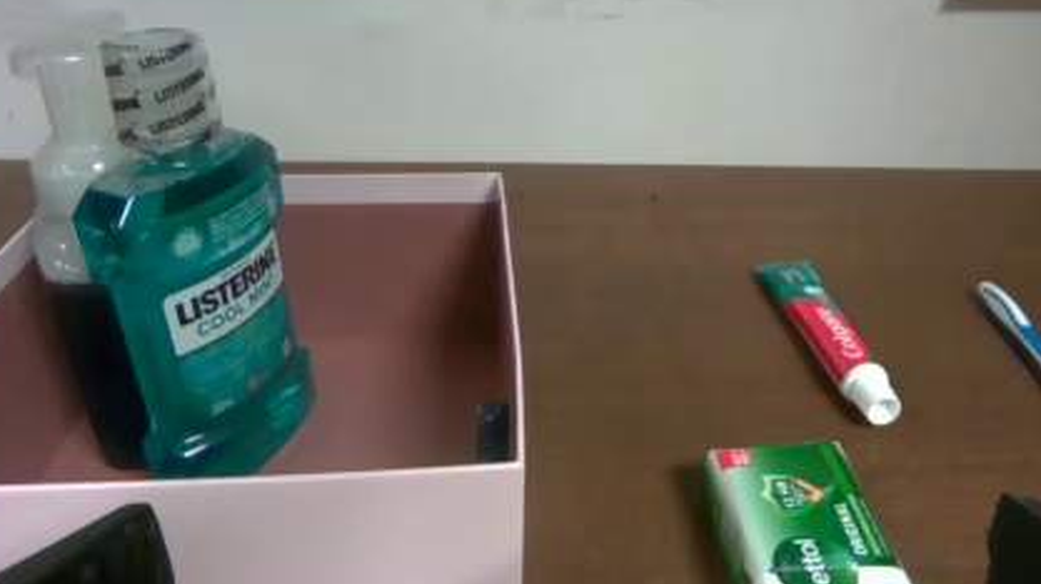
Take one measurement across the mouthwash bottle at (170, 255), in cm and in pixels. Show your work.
Actual size ≈ 6.3 cm
Opposite edges: (90, 268), (277, 238)
Size in the image = sqrt((277 - 90)^2 + (268 - 238)^2) = 189 px
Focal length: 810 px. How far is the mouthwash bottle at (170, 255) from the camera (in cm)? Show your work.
Distance from the camera = focal length * actual size / size in the image = 810 * 6.3 / 189 = 27.0 cm
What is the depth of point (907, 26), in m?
0.60
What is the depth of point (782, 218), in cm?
56.4
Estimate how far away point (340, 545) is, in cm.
21.9
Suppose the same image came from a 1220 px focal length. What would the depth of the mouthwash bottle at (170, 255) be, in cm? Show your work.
Distance from the camera = focal length * actual size / size in the image = 1220 * 6.3 / 189 = 40.7 cm
